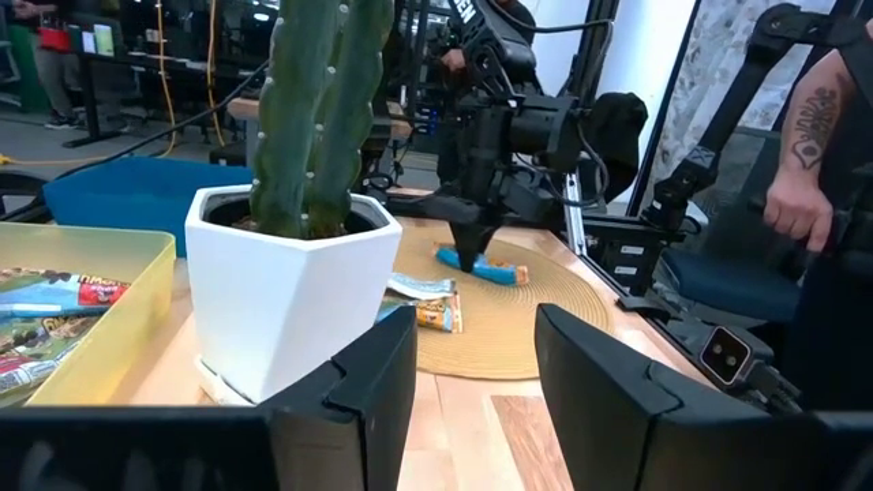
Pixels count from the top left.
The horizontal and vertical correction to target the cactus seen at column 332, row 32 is 7.0 cm to the left and 8.5 cm up.
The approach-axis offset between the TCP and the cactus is 17.3 cm.
